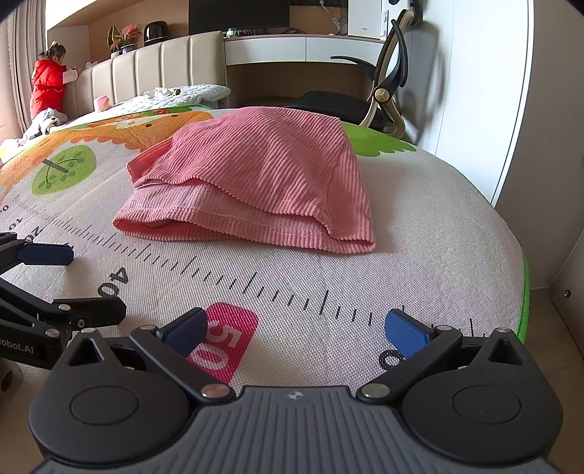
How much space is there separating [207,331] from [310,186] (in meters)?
0.13

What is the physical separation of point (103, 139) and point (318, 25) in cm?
175.0

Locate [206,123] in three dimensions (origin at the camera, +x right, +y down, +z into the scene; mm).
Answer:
(-97, -136, 263)

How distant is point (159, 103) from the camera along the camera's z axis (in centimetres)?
85.2

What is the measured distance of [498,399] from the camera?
4.4cm

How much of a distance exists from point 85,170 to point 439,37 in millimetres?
1083

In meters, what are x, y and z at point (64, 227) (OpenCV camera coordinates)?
(-0.265, -0.024, 0.229)

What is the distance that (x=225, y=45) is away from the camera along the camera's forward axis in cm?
115.4

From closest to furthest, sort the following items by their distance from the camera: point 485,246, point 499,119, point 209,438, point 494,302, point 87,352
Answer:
point 209,438, point 87,352, point 494,302, point 485,246, point 499,119

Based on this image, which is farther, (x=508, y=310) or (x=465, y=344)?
(x=508, y=310)

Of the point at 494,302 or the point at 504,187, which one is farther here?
the point at 504,187

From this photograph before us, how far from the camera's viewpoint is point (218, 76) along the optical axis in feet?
4.02

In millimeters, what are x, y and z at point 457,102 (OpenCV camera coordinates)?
(502, -450, 638)

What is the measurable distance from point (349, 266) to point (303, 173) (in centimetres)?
8.4

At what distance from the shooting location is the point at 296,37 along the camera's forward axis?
1.14m

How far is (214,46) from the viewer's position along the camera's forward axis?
1109 millimetres

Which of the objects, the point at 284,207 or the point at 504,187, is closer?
the point at 284,207

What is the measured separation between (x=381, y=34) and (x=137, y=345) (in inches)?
68.72

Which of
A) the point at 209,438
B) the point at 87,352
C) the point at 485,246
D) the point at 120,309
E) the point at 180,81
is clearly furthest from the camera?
the point at 180,81

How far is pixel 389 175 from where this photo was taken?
295 mm

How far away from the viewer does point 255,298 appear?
167mm

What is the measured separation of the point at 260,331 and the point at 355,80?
1.92 meters

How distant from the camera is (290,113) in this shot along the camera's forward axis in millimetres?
276
